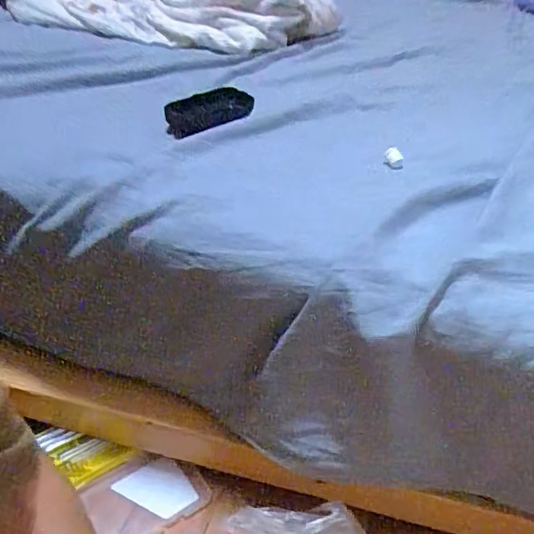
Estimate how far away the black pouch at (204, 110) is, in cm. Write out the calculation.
Edges: (167, 125), (253, 97)
True size ≈ 10.6 cm
Size in the image = √((253 − 167)² + (125 − 97)²) = 90 px
Focal length ≈ 510 px
Depth = focal length × true size ÷ size in the image = 510 × 10.6 ÷ 90 = 60.1 cm
